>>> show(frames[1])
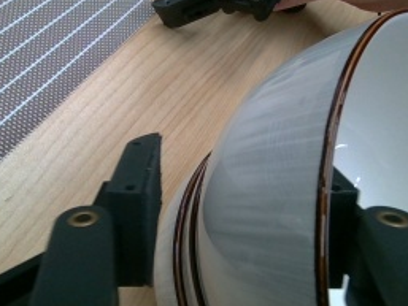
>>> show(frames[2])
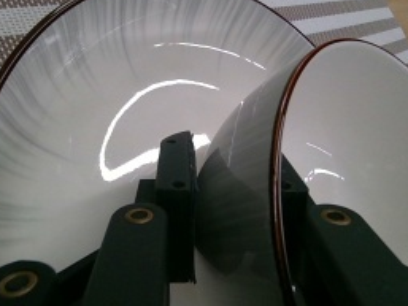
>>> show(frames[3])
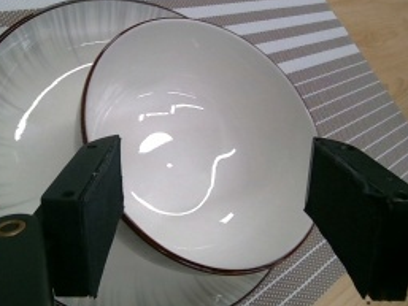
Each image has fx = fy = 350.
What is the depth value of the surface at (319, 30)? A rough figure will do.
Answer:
About 14 in
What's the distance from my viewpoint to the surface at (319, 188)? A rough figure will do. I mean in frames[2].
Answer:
About 7 in
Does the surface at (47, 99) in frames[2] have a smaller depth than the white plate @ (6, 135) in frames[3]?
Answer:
Yes
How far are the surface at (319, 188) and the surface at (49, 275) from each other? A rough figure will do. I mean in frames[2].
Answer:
About 6 in
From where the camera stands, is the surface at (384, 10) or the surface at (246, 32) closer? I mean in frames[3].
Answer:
The surface at (246, 32)
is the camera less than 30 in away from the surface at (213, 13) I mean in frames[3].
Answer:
Yes
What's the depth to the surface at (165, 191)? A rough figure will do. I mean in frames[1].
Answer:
About 7 in
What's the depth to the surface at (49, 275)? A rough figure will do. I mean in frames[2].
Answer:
About 2 in
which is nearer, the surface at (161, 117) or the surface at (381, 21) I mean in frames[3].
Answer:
The surface at (161, 117)
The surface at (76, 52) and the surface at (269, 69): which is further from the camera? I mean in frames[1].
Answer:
The surface at (269, 69)
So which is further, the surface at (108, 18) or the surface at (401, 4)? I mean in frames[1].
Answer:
The surface at (401, 4)
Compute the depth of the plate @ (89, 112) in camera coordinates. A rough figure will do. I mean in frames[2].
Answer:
About 5 in
